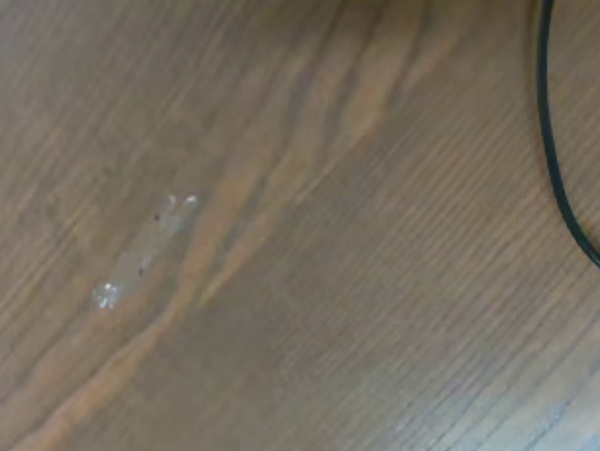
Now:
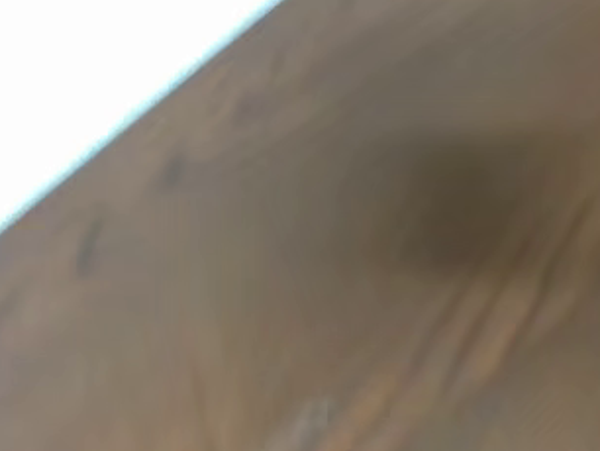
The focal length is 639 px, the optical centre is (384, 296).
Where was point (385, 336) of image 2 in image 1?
[245, 102]
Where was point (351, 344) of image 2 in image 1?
[208, 117]
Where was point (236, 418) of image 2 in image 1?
[94, 221]
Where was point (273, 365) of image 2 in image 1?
[123, 154]
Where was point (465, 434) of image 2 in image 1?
[349, 205]
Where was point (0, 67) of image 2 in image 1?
out of view
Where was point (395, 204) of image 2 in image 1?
out of view
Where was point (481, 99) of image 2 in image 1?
out of view
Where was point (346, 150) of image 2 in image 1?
out of view
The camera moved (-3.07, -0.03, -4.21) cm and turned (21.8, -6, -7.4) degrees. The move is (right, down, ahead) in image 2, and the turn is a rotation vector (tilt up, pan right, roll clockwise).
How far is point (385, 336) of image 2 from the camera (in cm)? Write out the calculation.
Same point in image 1: (245, 102)
Lens distortion: small
Without the rotation = (245, 102) rotated by (-21.8, 6, 7.4) degrees = (328, 340)
Shift in x = 328 - 385 = -57 px
Pixels from centre = 328 - 384 = -56 px
Depth = (focal length · move right - pixels from centre · move ahead) / shift = (639 · (-3.07) - (-56) · (-4.21)) / (-57) = (-1961.73 - 235.76) / (-57) = -2197.49 / (-57) = 38.6 cm
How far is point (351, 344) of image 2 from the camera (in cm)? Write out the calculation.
Same point in image 1: (208, 117)
Lens distortion: small
Without the rotation = (208, 117) rotated by (-21.8, 6, 7.4) degrees = (291, 350)
Shift in x = 291 - 351 = -60 px
Pixels from centre = 291 - 384 = -93 px
Depth = (focal length · move right - pixels from centre · move ahead) / shift = (639 · (-3.07) - (-93) · (-4.21)) / (-60) = (-1961.73 - 391.53) / (-60) = -2353.26 / (-60) = 39.2 cm
